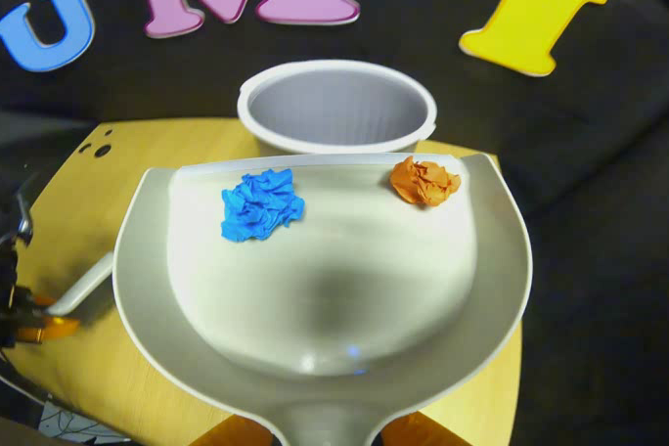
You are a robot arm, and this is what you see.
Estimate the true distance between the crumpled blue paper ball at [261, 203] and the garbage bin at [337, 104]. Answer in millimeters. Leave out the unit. 346
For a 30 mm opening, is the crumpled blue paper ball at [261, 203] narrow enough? no
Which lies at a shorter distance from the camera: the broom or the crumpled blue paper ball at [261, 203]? crumpled blue paper ball
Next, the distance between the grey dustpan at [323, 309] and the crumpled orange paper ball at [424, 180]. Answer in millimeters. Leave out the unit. 98
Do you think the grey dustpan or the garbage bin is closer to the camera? grey dustpan
